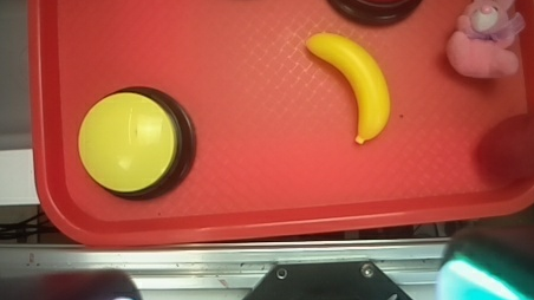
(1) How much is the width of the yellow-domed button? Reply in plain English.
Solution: I'd put it at 7.0 centimeters.
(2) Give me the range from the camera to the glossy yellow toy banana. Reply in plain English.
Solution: I'd estimate 28.3 centimeters.
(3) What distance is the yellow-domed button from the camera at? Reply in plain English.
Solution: Roughly 26.8 centimeters from the viewpoint.
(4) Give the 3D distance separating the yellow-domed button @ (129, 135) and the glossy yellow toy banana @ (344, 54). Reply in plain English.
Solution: Approximately 16.2 centimeters.
